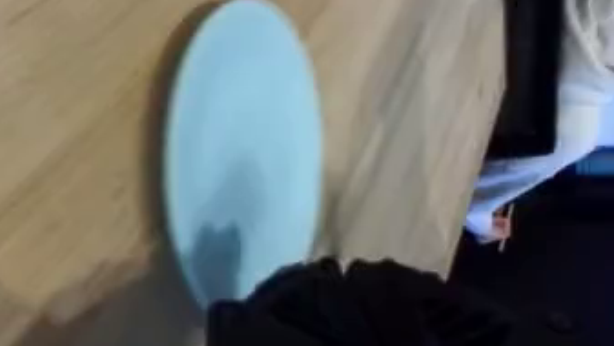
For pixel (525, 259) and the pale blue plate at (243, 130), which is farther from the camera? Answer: Pixel (525, 259).
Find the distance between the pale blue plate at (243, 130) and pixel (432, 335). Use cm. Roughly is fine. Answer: 10 cm.
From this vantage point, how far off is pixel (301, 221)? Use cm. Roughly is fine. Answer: 27 cm.
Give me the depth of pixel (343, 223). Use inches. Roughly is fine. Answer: 14 in.
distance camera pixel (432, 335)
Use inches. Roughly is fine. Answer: 6 in.
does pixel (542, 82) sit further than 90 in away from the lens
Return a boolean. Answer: False
